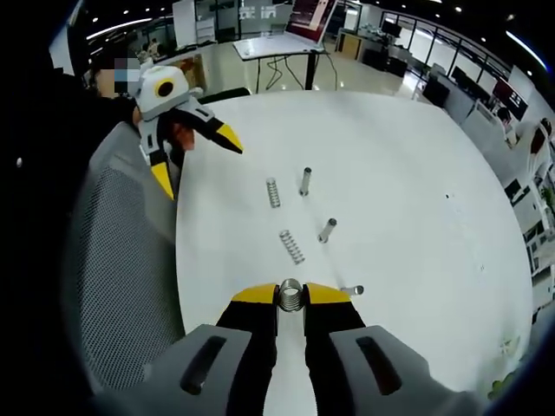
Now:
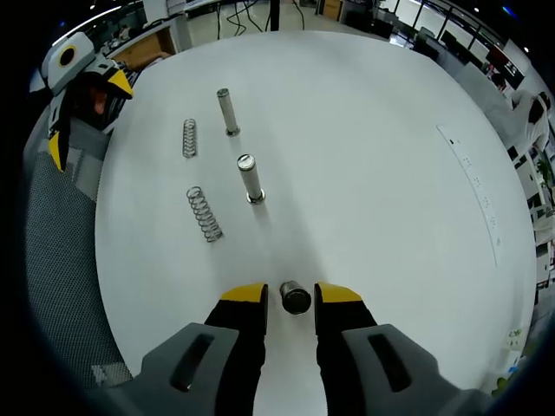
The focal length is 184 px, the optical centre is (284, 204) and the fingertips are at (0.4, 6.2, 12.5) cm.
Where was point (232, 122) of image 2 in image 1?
[306, 187]
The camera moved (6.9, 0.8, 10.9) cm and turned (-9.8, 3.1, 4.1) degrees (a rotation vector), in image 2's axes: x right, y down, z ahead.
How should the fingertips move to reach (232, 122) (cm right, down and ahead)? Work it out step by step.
In image 1: (306, 187)
Lens distortion: too large to triangulate
Estimated depth ≈ 17.6 cm
Right of the camera ≈ -5.5 cm
Down from the camera ≈ -8.7 cm
Offset = (right, down, depth) - fingertips = (-5.5, -8.7, 17.6) - (0.4, 6.2, 12.5) = (-5.9, -14.9, 5.1) cm
Would the fingertips close on that exact spot? no
